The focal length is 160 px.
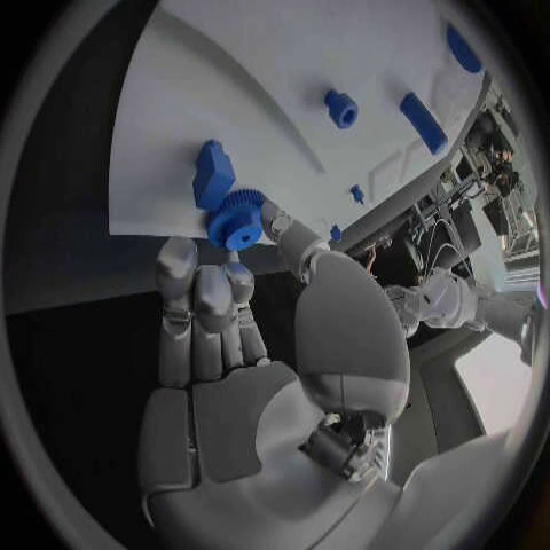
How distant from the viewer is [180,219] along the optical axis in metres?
0.11

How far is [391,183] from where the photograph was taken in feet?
0.65

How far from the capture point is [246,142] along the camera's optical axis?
79 mm

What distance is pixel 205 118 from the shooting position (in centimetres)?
5.6

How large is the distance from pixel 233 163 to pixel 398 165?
0.708 feet

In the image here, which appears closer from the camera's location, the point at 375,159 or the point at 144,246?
the point at 144,246

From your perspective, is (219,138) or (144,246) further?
(144,246)

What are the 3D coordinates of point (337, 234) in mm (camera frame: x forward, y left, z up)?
(278, -129, 61)

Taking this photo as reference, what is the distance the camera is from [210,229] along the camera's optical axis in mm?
114

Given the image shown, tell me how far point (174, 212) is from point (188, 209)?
11 mm

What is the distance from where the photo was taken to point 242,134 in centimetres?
7.3

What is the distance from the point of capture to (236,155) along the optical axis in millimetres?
83

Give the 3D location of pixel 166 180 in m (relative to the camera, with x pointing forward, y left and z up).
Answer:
(0.073, 0.062, 0.045)

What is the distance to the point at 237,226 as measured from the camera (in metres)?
0.12

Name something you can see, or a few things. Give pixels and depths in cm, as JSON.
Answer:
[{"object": "blue gear", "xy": [236, 219], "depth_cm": 11.6}]

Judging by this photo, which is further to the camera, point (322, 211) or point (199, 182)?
point (322, 211)

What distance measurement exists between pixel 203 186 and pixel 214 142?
0.074ft

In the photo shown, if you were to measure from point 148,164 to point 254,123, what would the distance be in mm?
61
